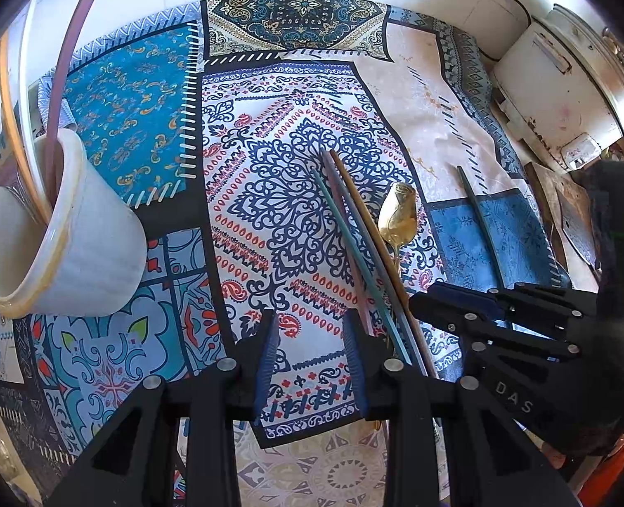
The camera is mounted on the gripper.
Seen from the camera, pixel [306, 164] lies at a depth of 7.4 inches.
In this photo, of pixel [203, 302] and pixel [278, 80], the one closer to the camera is pixel [203, 302].
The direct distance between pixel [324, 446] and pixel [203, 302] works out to 5.0 inches.
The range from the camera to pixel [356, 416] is 5.8 inches.
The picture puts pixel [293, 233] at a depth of 6.8 inches.
